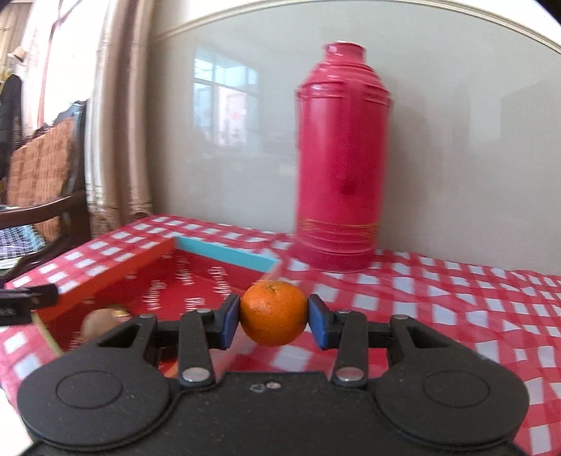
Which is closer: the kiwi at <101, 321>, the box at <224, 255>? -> The kiwi
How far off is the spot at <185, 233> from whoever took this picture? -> ~53.3 centimeters
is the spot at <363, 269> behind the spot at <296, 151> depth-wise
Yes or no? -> No
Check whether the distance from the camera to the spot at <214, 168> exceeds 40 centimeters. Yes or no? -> Yes
